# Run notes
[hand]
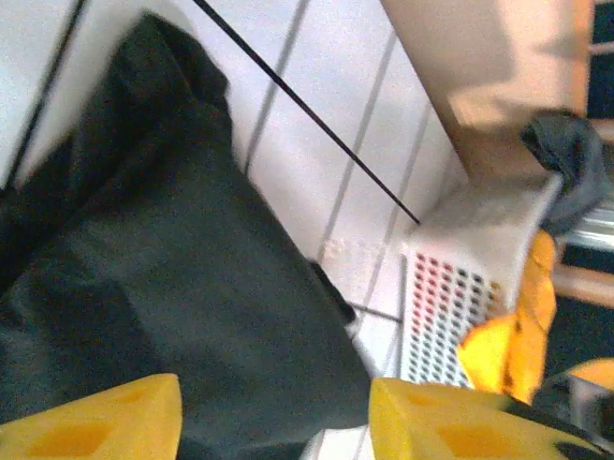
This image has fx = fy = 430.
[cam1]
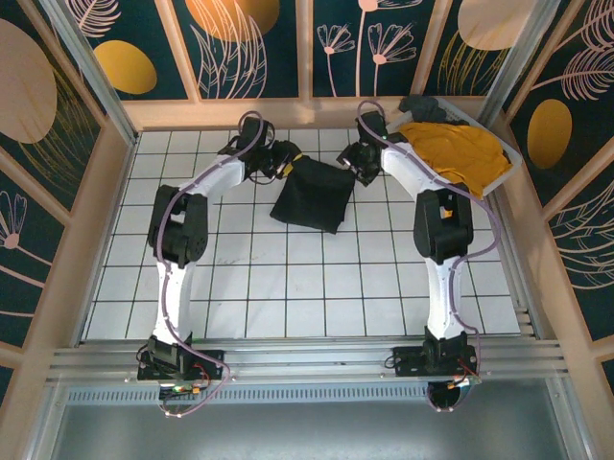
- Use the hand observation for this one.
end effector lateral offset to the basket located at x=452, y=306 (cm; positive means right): 16.1
